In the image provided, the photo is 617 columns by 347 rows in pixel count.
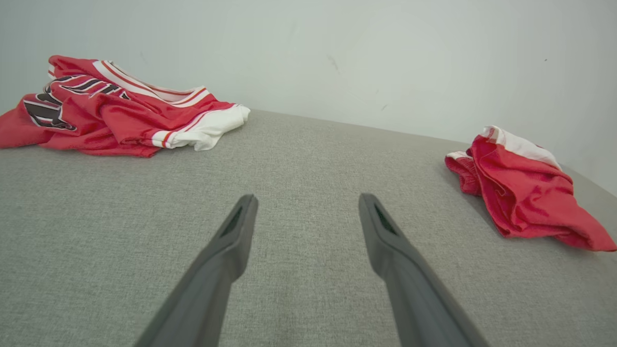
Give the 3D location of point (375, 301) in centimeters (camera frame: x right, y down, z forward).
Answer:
(4.8, 9.2, 18.8)

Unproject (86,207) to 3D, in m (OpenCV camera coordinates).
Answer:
(-0.181, 0.028, 0.200)

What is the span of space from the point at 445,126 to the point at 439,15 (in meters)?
0.292

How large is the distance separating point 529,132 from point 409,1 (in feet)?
1.826

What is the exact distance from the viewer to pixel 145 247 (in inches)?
7.17

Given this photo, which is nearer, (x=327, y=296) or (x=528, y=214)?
(x=327, y=296)

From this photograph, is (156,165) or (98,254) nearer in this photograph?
(98,254)

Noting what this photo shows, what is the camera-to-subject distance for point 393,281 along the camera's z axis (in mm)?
74

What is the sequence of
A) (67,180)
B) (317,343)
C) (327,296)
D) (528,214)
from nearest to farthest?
(317,343)
(327,296)
(67,180)
(528,214)

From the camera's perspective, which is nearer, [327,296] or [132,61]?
[327,296]

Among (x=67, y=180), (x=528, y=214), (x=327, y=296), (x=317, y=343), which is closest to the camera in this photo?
(x=317, y=343)

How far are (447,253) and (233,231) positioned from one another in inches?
8.82

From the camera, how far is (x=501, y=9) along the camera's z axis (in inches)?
22.45

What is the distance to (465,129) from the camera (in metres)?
0.740

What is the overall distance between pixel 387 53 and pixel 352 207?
49.3 cm

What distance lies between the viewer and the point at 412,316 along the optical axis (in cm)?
6.2

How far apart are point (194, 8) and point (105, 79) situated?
1.026 ft

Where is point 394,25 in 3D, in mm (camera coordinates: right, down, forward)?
(194, -337, 569)

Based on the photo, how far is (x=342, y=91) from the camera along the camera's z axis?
0.641 m

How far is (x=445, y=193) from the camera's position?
0.314 metres

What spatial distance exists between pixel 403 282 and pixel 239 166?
23.3 cm

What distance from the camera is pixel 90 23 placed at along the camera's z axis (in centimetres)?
50.6

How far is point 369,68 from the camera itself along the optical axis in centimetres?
61.7
